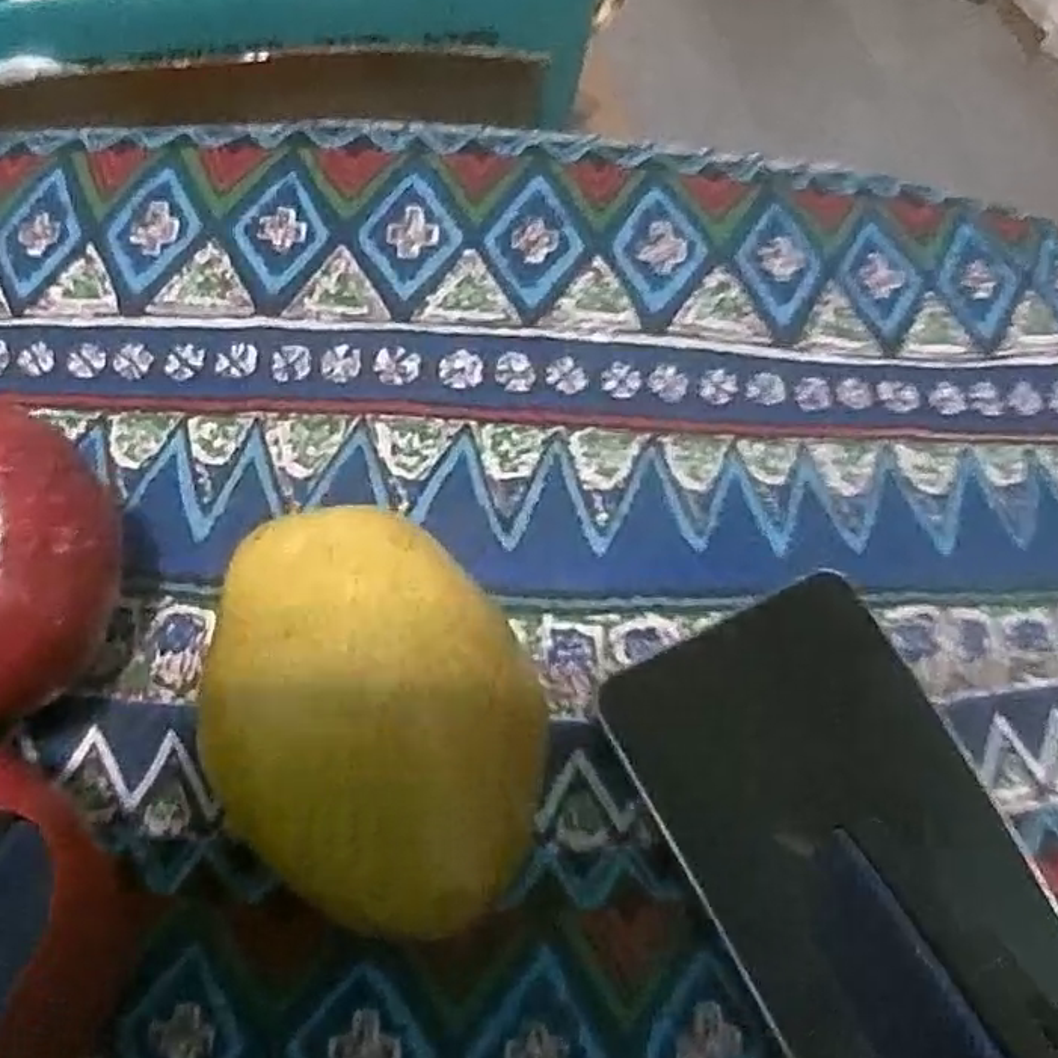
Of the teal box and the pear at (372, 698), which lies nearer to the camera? pear
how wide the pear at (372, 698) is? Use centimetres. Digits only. 6.0
